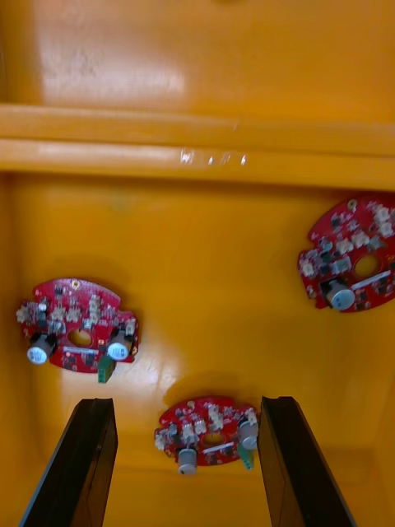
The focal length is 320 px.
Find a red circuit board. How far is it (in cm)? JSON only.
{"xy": [67, 306], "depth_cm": 23.7}
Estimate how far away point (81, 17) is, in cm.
19.4
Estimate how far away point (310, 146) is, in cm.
15.2
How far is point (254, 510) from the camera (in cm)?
27.8
